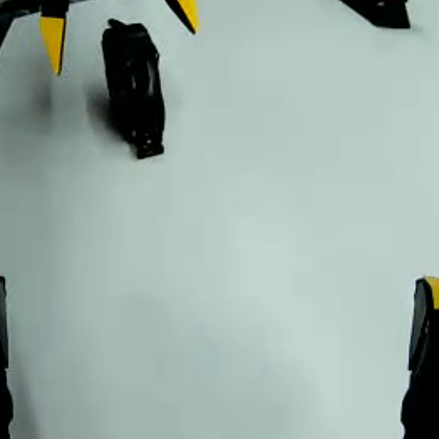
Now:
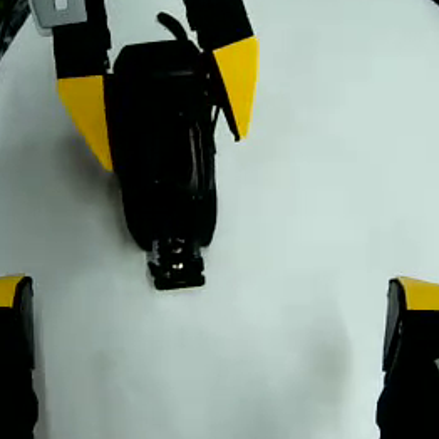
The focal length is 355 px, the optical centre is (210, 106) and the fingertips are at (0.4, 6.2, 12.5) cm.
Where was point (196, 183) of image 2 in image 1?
[152, 92]
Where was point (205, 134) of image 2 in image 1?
[154, 64]
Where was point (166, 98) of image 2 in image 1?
[133, 46]
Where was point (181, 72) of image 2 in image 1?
[139, 34]
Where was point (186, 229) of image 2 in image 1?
[149, 124]
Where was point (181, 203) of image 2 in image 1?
[145, 108]
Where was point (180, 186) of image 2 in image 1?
[144, 96]
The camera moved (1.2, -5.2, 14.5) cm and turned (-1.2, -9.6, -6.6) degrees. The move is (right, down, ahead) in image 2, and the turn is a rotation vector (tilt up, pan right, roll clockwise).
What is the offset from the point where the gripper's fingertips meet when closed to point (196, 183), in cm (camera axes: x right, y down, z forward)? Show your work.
Same point in image 1: (152, 92)
Lens distortion: small
Corrected for the turn = (152, 92) rotated by (1.2, 9.6, 6.6) degrees = (214, 82)
Parallax in y = 82 − 183 = -101 px
Pixels from centre = 82 − 106 = -24 px
Depth = (focal length × move down − pixels from centre × move ahead) / parallax = (355 × (-5.2) − (-24) × 14.5) / (-101) = (-1846 − (-348)) / (-101) = -1498 / (-101) = 14.8 cm
Right of the camera = (x − centre x) × depth / focal length = (196 − 210) × 14.8 / 355 = -0.6 cm
Down from the camera = (y − centre y) × depth / focal length = (183 − 106) × 14.8 / 355 = 3.2 cm
Offset = (right, down, depth) − fingertips = (-0.6, 3.2, 14.8) − (0.4, 6.2, 12.5) = (-1.0, -3.0, 2.3) cm
Would the fingertips close on that exact spot? no
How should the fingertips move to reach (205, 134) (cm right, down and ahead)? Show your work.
Same point in image 1: (154, 64)
Lens distortion: small
Corrected for the turn = (154, 64) rotated by (1.2, 9.6, 6.6) degrees = (219, 54)
Parallax in y = 54 − 134 = -80 px
Pixels from centre = 54 − 106 = -52 px
Depth = (focal length × move down − pixels from centre × move ahead) / parallax = (355 × (-5.2) − (-52) × 14.5) / (-80) = (-1846 − (-754)) / (-80) = -1092 / (-80) = 13.7 cm
Right of the camera = (x − centre x) × depth / focal length = (205 − 210) × 13.7 / 355 = -0.2 cm
Down from the camera = (y − centre y) × depth / focal length = (134 − 106) × 13.7 / 355 = 1.1 cm
Offset = (right, down, depth) − fingertips = (-0.2, 1.1, 13.7) − (0.4, 6.2, 12.5) = (-0.6, -5.1, 1.2) cm
Would the fingertips close on that exact spot? no
